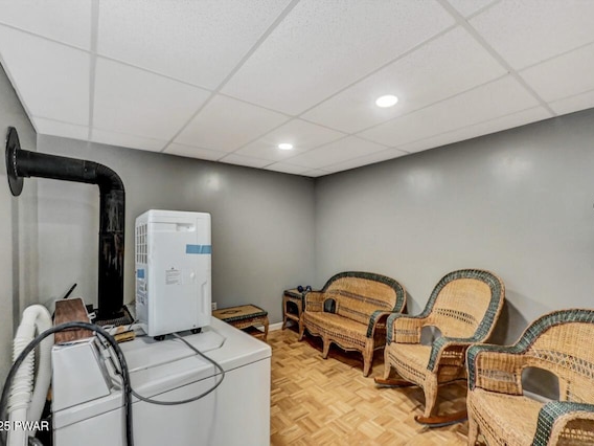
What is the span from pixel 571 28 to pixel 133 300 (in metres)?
3.70

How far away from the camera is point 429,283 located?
9.88 ft

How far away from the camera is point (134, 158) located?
3.08 m

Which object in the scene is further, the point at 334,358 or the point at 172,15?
the point at 334,358

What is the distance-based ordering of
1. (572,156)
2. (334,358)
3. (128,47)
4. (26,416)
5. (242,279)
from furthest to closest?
(242,279) → (334,358) → (572,156) → (128,47) → (26,416)

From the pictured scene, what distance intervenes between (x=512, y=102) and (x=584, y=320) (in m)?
1.48

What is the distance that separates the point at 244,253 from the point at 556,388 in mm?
3329

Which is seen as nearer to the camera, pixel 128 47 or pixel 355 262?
pixel 128 47

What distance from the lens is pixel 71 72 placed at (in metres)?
1.59

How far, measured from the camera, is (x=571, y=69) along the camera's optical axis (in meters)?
1.48

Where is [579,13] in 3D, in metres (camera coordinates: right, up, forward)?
(1.13, 0.84, 1.09)

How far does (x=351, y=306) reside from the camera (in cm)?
359

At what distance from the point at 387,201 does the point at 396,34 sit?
239 centimetres

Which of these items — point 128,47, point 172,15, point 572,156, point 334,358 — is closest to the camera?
point 172,15

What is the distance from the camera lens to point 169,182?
330 cm

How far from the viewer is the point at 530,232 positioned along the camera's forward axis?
2303 millimetres

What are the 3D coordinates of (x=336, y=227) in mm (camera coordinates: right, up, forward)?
(590, -70, 4209)

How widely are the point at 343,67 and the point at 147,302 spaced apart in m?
1.60

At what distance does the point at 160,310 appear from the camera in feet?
4.91

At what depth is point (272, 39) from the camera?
1292 mm

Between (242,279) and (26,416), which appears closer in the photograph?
(26,416)

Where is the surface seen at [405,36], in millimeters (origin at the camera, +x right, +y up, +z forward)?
(485, 834, 1249)

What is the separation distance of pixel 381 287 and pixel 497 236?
52.7 inches
